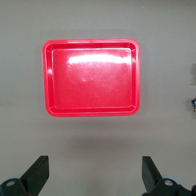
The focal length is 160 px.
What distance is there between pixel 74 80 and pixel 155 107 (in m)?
0.320

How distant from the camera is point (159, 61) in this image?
22.49 inches

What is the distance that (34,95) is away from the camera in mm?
604

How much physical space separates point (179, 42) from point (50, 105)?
52.2 cm

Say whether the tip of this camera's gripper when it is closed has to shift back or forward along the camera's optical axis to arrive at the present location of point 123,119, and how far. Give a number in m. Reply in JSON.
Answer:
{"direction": "forward", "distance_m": 0.440}

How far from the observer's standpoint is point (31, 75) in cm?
59.5

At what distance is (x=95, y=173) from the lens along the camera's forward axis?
25.08 inches

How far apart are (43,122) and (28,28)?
0.344 m

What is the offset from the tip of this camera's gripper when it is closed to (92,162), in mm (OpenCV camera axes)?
(-20, 194, 467)

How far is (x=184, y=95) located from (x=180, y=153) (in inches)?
9.27

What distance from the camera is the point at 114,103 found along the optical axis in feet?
1.954

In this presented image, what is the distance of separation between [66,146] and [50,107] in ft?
0.559

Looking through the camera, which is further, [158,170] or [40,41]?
[158,170]

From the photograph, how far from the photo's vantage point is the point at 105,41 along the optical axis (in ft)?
1.809

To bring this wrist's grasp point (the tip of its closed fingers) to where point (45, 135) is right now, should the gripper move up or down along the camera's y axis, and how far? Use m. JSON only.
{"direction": "down", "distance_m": 0.083}

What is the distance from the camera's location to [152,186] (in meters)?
0.113

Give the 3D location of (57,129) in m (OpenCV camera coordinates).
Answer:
(-0.158, 0.123, 0.619)

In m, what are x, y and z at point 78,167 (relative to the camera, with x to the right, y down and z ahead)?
(-0.079, 0.280, 0.636)

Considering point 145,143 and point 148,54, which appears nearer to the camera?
point 148,54

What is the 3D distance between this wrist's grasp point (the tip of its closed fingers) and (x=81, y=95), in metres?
0.443

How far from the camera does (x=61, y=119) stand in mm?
612

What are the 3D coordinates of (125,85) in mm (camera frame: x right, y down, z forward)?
(101, -45, 585)

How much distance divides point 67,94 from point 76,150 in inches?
8.88

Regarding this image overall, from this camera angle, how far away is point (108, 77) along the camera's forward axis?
1.919 feet

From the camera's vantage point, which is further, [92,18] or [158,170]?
[158,170]
